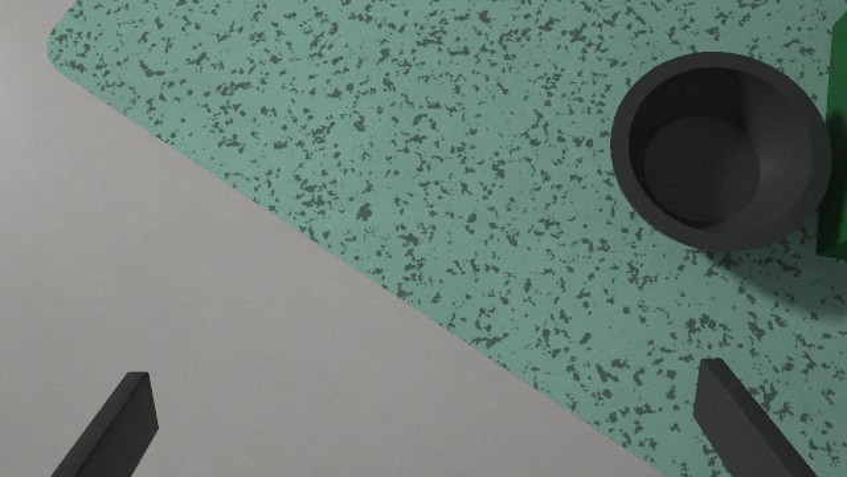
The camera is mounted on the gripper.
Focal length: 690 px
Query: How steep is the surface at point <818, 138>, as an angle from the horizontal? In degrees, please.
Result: 1 deg.
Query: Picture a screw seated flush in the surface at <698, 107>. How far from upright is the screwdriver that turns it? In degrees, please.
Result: 56 deg.
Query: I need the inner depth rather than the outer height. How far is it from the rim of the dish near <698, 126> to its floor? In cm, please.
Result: 1.4 cm.
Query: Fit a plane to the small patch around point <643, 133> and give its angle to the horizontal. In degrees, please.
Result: 59 deg.
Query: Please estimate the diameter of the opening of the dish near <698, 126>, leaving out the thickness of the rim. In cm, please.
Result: 4.5 cm.
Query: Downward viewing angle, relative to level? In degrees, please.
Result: 75 deg.
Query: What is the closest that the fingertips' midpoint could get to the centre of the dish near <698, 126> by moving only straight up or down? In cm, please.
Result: 9.5 cm.
